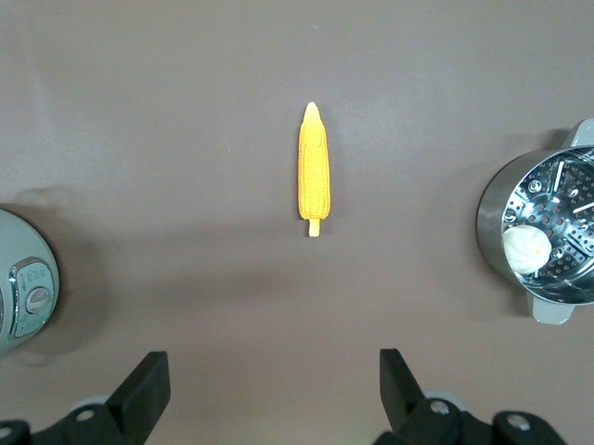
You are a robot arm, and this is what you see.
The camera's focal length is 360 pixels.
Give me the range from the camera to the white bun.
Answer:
554 millimetres.
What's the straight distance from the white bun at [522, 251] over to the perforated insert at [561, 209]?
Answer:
115 millimetres.
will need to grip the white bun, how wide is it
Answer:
72 millimetres.
